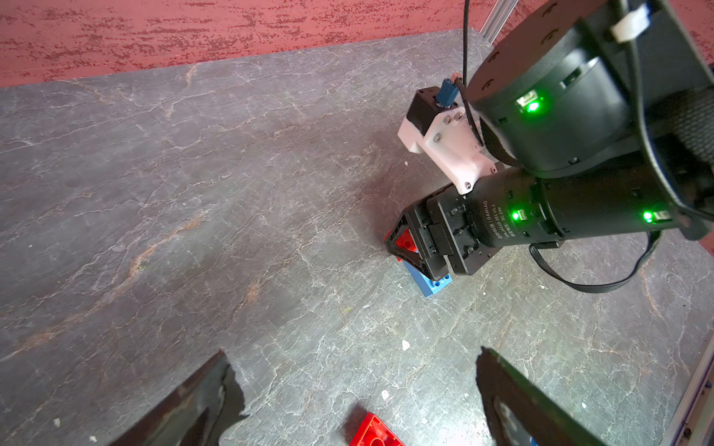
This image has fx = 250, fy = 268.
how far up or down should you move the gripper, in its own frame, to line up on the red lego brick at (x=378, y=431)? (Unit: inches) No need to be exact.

In the eye-in-hand camera, the up/down gap between the gripper's aim and the red lego brick at (x=378, y=431) is 6 inches down.

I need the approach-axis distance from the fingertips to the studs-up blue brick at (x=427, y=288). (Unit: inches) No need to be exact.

The approach-axis offset between the TCP and the studs-up blue brick at (x=427, y=288) is 6 inches.

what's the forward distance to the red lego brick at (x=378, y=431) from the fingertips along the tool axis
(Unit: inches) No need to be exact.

For the fingertips to be even with the red lego brick at (x=378, y=431), the arm must advance 2 inches.

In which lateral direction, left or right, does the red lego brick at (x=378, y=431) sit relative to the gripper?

Relative to the end effector, the red lego brick at (x=378, y=431) falls on the right.

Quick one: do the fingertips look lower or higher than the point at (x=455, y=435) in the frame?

In the frame, the fingertips appear higher than the point at (x=455, y=435).

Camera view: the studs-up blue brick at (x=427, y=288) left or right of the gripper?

To bring the tool in line with the studs-up blue brick at (x=427, y=288), nudge it right.

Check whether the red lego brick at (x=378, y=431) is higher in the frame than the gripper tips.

No.

